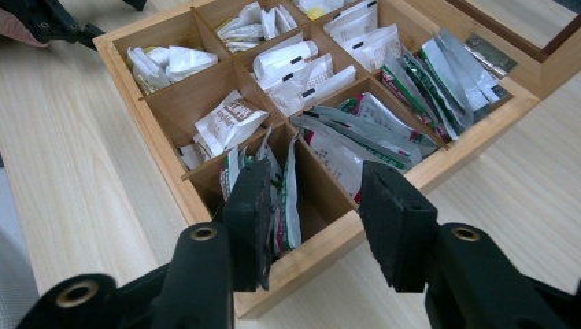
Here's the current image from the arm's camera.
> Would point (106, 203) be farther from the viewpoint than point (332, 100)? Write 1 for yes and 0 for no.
1
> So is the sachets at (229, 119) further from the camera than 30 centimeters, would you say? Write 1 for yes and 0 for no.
0
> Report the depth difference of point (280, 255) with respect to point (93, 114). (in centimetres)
-12.4 centimeters
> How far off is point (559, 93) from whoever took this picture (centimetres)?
29.5 centimeters
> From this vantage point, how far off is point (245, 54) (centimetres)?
21.9 centimeters
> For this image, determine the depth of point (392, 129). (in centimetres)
19.3 centimeters
